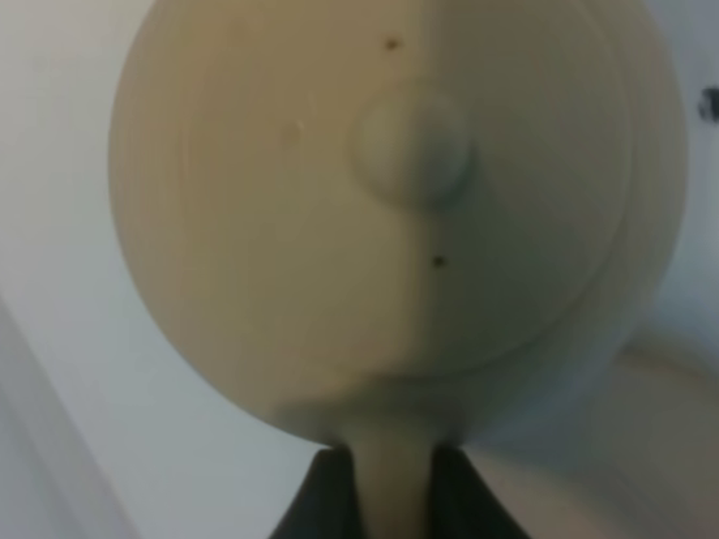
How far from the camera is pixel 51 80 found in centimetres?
29.7

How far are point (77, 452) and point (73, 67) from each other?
176mm

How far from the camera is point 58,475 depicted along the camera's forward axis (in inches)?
14.79

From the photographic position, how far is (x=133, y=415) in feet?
1.103

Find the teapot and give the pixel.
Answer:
(268,225)

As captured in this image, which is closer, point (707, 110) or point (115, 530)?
point (707, 110)

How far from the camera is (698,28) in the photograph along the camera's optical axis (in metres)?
0.163

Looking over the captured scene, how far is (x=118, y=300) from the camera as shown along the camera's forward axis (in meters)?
0.320

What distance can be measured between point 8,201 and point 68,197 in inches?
1.55

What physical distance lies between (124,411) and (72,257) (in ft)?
0.225

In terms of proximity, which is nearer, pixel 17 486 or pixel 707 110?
pixel 707 110

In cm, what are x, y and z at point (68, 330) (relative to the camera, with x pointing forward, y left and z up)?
(34.3, 12.5, -2.6)

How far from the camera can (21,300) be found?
35.6 centimetres

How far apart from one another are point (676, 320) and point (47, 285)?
26.1 centimetres

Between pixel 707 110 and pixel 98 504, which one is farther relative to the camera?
pixel 98 504

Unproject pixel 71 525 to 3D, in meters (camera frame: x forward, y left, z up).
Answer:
(0.375, 0.135, -0.120)

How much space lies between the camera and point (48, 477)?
37.7cm

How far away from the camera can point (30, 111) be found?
12.23 inches
